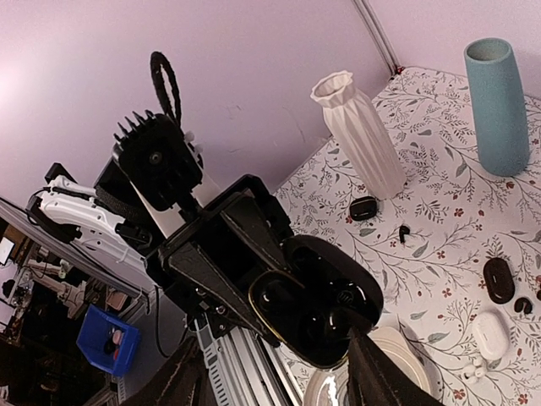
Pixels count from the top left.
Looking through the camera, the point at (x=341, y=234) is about 52.9 cm away.
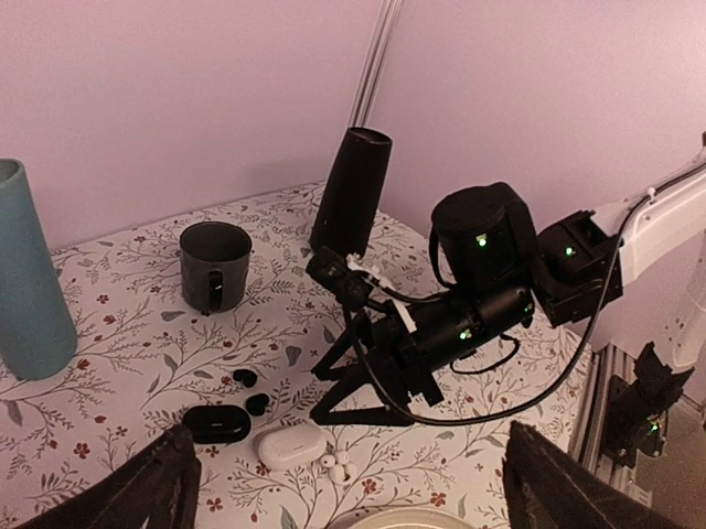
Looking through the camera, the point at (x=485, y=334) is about 29.1 cm away.
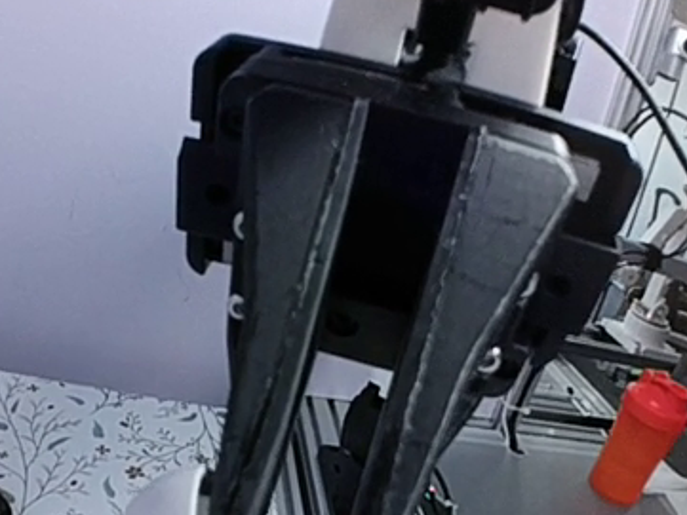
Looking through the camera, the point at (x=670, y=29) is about 70.8 cm away.
